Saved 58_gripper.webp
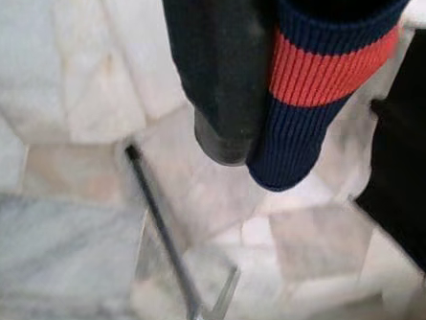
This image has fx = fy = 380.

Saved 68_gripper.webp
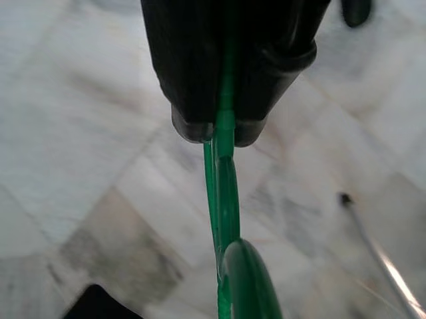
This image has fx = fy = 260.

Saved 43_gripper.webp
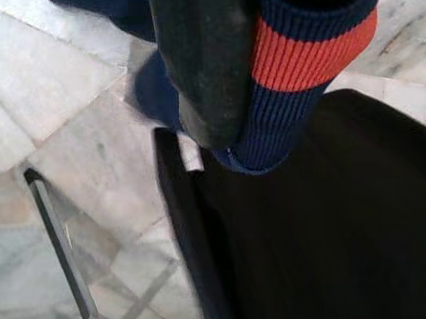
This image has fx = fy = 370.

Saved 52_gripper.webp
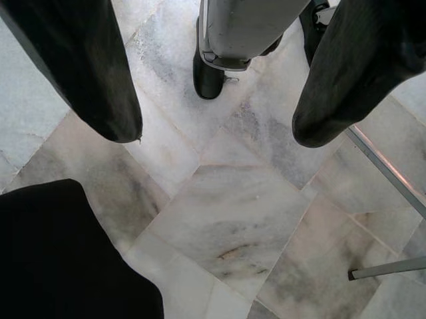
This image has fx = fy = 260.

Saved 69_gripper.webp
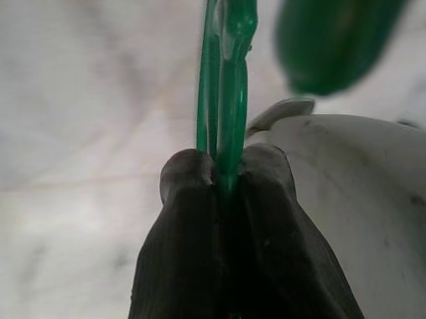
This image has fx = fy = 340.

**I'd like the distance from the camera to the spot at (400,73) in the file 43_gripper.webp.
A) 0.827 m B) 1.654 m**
A

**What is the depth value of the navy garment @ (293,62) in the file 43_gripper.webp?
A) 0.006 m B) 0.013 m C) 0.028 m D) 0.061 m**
D

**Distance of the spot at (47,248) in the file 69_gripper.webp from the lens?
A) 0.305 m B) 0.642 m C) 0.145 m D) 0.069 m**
B

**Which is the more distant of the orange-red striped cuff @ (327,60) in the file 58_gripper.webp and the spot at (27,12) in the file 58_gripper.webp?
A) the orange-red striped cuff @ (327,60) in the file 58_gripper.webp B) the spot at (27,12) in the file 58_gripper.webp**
B

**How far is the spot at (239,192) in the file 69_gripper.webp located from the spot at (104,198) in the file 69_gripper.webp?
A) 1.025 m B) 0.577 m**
B

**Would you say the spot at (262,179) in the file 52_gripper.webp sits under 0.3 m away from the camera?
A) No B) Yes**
A

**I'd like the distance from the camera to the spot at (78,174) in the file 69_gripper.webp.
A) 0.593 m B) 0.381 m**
A

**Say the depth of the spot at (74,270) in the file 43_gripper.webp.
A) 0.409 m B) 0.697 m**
B

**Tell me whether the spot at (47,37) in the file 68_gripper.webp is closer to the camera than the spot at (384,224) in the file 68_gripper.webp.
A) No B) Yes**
B

